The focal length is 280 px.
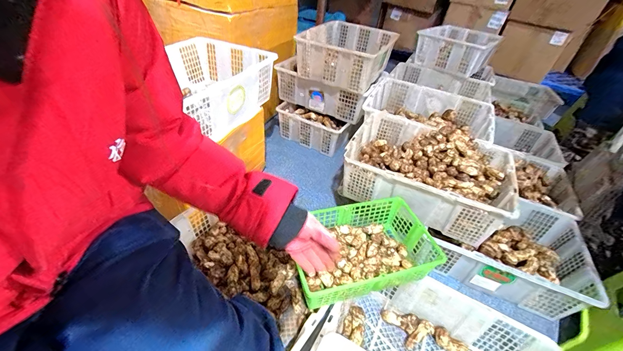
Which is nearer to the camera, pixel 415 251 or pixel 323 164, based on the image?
pixel 415 251

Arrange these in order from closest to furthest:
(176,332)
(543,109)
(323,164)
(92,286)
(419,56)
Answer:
(176,332) → (92,286) → (323,164) → (419,56) → (543,109)

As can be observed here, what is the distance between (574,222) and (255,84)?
1175mm

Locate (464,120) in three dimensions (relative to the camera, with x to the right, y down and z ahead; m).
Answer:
(0.669, -0.240, 1.212)

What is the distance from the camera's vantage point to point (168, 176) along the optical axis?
1.294ft

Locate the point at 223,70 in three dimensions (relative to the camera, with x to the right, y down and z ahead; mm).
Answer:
(-333, -398, 1050)

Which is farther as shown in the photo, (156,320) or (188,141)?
(188,141)

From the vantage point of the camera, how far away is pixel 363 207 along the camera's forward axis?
756 mm

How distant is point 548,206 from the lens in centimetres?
95.9

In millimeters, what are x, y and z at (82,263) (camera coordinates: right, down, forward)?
(-260, 100, 315)

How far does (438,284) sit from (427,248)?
0.097m

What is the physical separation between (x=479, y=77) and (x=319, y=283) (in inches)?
62.78

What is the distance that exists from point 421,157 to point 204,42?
88.1 centimetres

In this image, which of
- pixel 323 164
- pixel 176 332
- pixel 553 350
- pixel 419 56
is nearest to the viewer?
pixel 176 332

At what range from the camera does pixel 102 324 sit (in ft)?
0.890

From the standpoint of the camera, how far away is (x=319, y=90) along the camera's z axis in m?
1.235

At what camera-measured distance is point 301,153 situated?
134.8cm

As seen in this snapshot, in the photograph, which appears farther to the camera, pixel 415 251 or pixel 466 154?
pixel 466 154

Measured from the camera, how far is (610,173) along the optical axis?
0.970 meters

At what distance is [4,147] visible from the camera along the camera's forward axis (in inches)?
4.72

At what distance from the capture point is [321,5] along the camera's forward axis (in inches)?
58.95

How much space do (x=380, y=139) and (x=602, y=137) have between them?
1.064m

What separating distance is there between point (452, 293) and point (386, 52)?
1.070m
